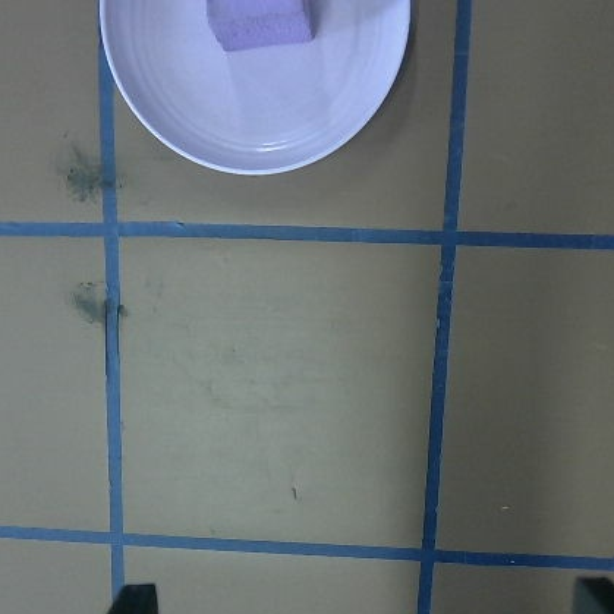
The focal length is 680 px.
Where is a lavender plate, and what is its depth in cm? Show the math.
Position in the image: (260, 123)
Edge pixels: (119, 87), (390, 87)
Size in pixels = 390 - 119 = 271 px
Actual size ≈ 17.6 cm
Depth = focal length · actual size / size in pixels = 680 · 17.6 / 271 = 44.2 cm
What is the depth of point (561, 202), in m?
0.465
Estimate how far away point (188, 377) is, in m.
0.503
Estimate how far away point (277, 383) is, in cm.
50.0
